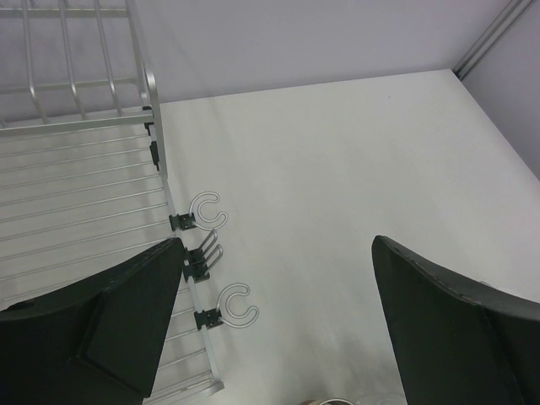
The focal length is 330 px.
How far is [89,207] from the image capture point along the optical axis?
0.455m

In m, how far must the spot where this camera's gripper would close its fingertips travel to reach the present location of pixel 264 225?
0.353

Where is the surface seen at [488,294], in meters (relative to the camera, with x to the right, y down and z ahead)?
(0.054, 0.023, 0.083)

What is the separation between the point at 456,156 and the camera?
0.664 m

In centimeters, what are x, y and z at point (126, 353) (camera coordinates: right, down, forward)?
(-4.4, 4.4, 9.6)

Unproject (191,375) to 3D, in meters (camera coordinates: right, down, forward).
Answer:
(-0.099, 0.205, 0.389)

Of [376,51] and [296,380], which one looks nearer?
[296,380]

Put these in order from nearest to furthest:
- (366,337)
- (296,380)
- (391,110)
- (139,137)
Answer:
1. (296,380)
2. (366,337)
3. (139,137)
4. (391,110)

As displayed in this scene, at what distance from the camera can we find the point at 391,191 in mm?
585

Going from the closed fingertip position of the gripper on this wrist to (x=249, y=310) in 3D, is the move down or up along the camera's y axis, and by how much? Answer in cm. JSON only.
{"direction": "down", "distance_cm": 12.1}

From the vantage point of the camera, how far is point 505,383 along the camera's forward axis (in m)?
0.063

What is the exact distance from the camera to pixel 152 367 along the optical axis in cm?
11.5

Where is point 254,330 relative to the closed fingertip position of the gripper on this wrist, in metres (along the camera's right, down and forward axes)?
(-0.027, 0.147, 0.280)

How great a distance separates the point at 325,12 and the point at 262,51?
0.117 metres

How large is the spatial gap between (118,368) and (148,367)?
2.2 cm

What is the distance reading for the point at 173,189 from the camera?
49.6 cm

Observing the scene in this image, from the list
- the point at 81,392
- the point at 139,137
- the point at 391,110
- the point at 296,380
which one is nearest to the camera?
the point at 81,392

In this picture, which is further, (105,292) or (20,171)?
(20,171)

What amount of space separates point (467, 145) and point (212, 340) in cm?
63.1

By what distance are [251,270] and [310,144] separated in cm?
25.7

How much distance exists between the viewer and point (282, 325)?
439mm

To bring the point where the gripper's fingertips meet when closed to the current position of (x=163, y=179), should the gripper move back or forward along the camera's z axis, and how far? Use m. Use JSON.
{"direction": "forward", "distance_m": 0.269}

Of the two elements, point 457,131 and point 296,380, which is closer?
point 296,380

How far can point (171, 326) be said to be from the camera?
410 millimetres

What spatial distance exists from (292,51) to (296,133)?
14.2 centimetres

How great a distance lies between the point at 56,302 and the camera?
78mm

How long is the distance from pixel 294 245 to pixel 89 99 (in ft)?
1.227
